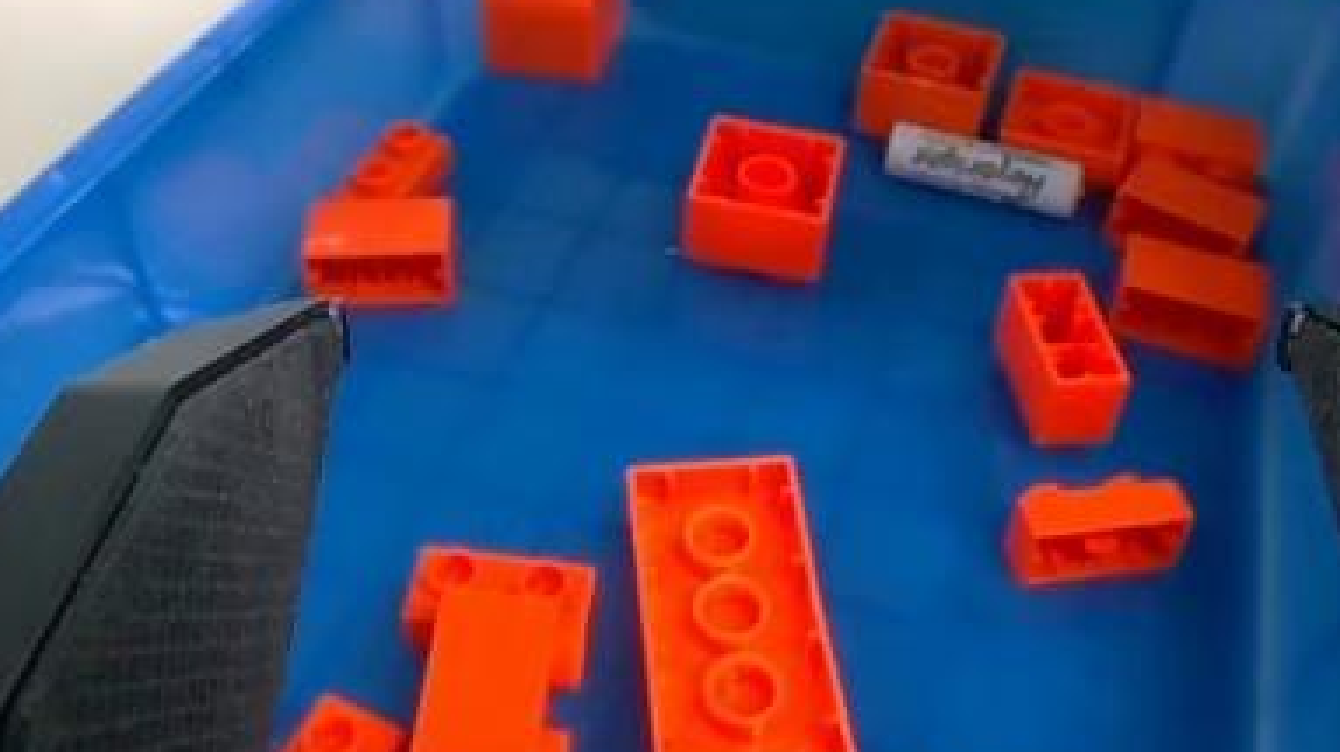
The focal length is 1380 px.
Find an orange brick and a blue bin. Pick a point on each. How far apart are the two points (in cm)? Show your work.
Orange brick: pixel (743, 676), depth ≈ 22.0 cm
Blue bin: pixel (1187, 718), depth ≈ 22.4 cm
Offset across the image ≈ 7.3 cm
Depth offset = 22.4 − 22.0 = 0.4 cm
Straight-line distance = √(offset across the image² + depth offset²) = √(7.3² + 0.4²) = 7.3 cm
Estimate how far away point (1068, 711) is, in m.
0.23
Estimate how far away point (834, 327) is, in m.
0.30
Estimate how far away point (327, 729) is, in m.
0.21
